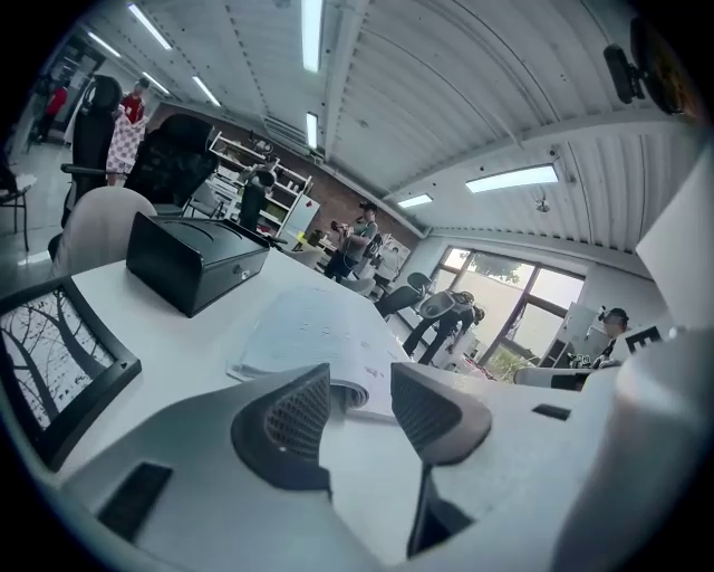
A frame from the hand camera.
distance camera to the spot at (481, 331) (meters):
2.74
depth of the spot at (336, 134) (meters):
2.79
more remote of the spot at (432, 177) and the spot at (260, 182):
spot at (432, 177)
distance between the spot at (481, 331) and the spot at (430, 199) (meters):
2.68
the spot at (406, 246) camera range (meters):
5.01
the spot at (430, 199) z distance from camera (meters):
2.84
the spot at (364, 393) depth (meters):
0.16
